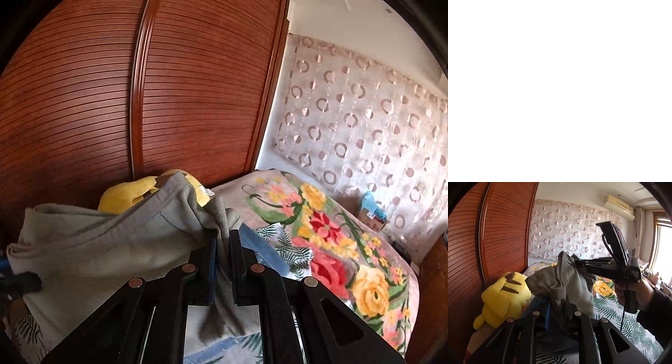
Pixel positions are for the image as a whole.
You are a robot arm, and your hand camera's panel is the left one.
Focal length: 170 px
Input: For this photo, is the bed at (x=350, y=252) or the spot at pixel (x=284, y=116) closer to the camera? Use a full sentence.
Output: Of the two, the bed at (x=350, y=252) and the spot at pixel (x=284, y=116), the one nearest the camera is the bed at (x=350, y=252).
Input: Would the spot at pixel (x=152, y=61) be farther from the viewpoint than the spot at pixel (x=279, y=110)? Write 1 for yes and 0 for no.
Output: 0
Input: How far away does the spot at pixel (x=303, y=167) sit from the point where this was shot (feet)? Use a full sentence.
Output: The depth of the spot at pixel (x=303, y=167) is 5.6 feet.
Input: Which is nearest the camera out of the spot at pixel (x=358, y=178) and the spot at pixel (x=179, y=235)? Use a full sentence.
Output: Of the spot at pixel (x=358, y=178) and the spot at pixel (x=179, y=235), the camera is closer to the spot at pixel (x=179, y=235).
